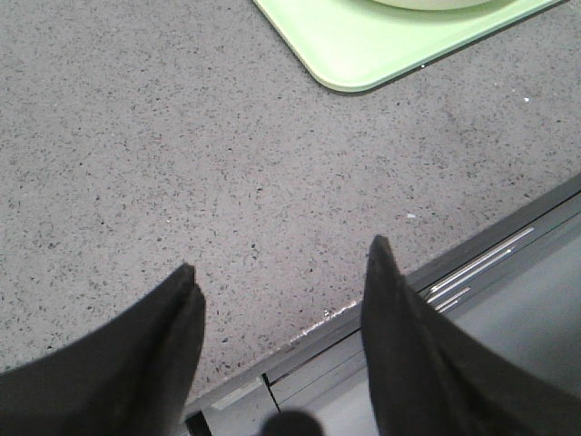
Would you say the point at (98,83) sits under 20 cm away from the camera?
no
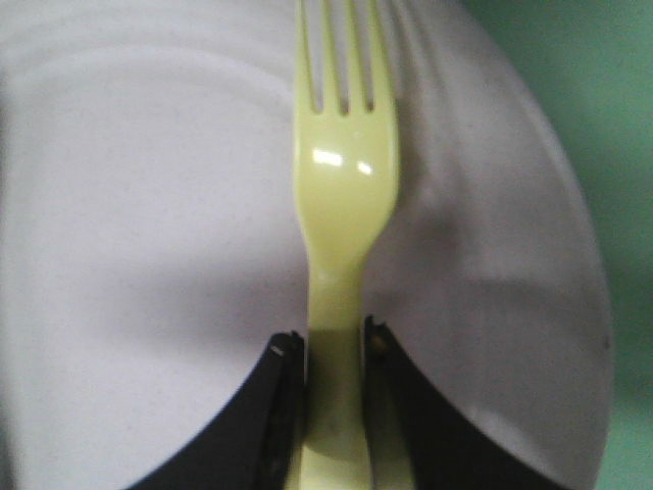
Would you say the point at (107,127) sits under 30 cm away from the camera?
yes
